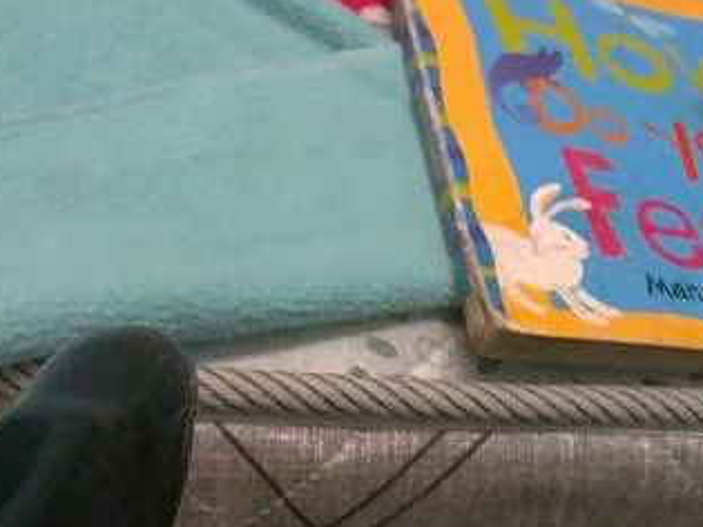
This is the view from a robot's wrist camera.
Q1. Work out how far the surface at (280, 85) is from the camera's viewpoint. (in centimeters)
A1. 27.8 cm.

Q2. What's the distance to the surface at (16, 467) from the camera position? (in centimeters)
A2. 7.0 cm.

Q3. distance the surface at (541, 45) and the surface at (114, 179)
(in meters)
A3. 0.159 m.

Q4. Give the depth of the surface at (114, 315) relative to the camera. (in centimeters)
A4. 20.5 cm.

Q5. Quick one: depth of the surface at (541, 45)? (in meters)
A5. 0.316 m.

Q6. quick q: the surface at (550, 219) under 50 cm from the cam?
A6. Yes.

